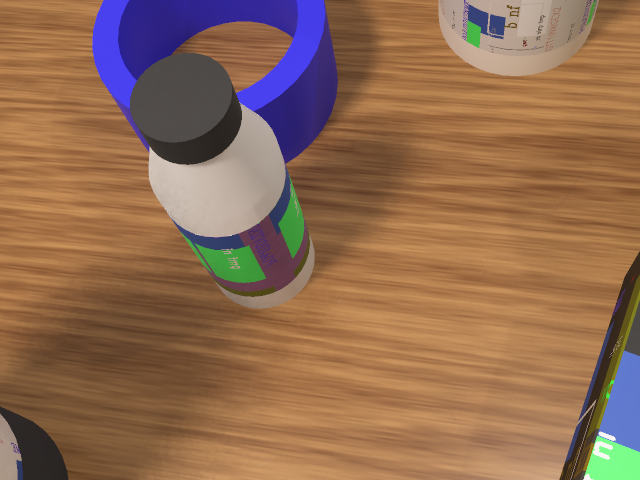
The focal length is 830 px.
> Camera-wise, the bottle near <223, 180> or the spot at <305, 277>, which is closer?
the bottle near <223, 180>
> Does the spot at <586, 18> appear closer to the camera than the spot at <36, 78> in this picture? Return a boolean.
true
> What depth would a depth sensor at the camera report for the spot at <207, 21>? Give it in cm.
approx. 39.8 cm
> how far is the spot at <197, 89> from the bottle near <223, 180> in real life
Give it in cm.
approx. 2.9 cm
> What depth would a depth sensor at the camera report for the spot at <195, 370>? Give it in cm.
approx. 33.4 cm
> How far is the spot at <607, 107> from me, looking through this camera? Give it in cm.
approx. 35.7 cm
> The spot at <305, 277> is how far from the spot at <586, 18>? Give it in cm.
approx. 16.1 cm
